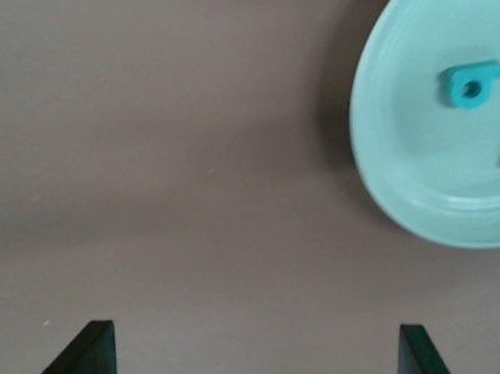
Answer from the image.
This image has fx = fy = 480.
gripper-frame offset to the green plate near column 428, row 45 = Right: 0.085 metres; up: 0.109 metres; forward: 0.110 metres
